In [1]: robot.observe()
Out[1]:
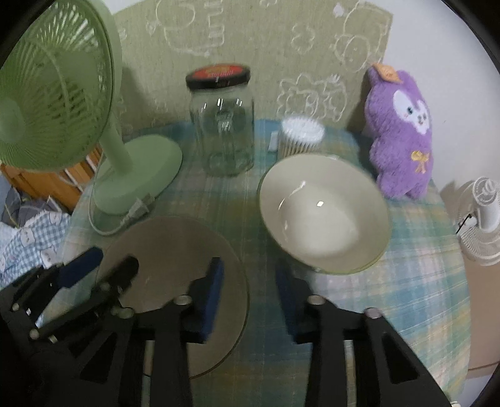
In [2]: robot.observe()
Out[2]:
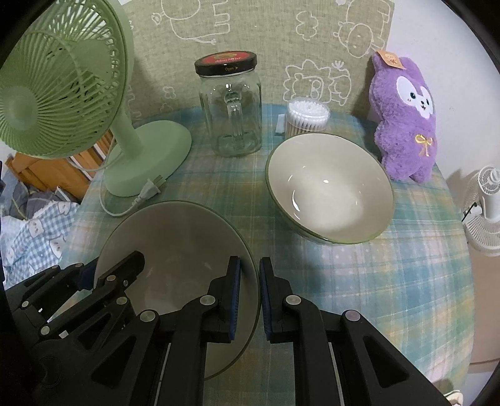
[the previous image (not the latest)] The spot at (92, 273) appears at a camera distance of 7 inches.
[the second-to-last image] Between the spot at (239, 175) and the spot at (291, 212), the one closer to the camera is the spot at (291, 212).
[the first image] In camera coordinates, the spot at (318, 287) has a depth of 7 inches.
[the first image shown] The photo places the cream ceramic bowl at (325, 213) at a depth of 8 inches.
